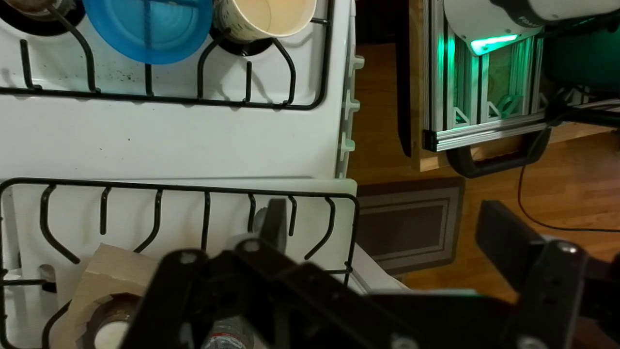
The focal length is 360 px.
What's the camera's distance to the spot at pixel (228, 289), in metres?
About 0.113 m.
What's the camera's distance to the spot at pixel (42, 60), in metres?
About 0.399 m.
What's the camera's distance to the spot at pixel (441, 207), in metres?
About 1.757 m.
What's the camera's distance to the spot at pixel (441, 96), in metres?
About 0.628 m.
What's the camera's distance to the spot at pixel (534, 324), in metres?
About 0.074 m.
